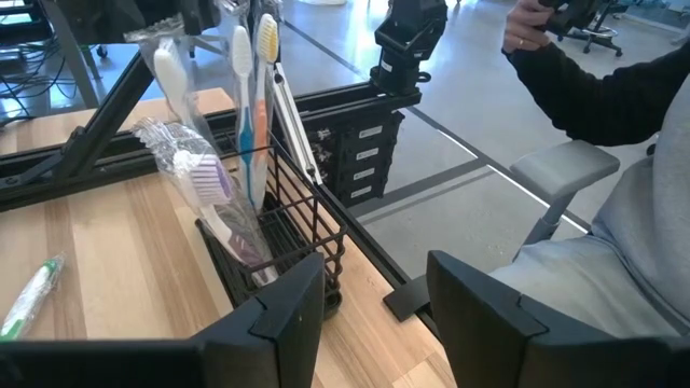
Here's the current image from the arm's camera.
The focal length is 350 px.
Does the toothbrush at <266, 32> lie to the right of the gripper in the frame? True or false?
False
In the camera image, which side of the small black holder at <300, 233> is the gripper on: left or right?
right
Which way, closer to the camera or farther from it, must the small black holder at <300, 233> be carried to arrive at the toothbrush at <266, 32>?
closer
The toothbrush at <266, 32> won't move. To reach it, does the small black holder at <300, 233> go up or down in the image?
up
